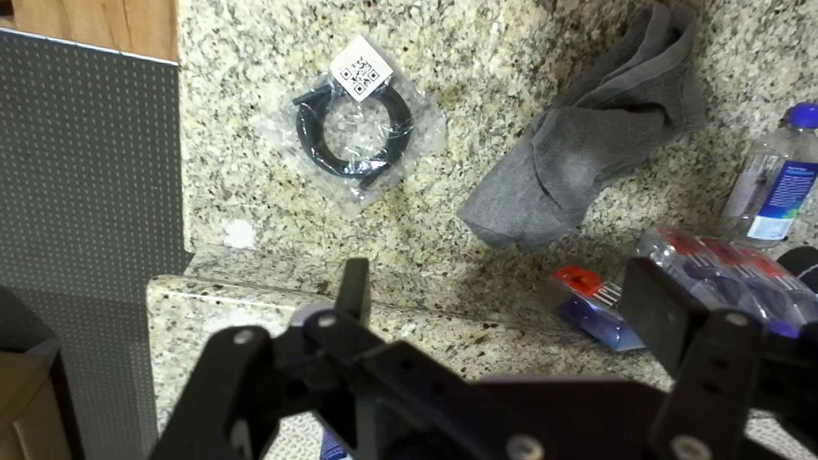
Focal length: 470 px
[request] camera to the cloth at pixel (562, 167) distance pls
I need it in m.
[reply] 0.512 m.
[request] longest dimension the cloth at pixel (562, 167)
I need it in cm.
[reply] It measures roughly 32.0 cm.
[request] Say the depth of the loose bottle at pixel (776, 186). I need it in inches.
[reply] Estimated at 21.8 in.
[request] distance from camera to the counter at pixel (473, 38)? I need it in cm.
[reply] The camera is 51.7 cm from the counter at pixel (473, 38).
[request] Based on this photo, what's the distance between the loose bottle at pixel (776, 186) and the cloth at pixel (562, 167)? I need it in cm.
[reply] Approximately 27.1 cm.
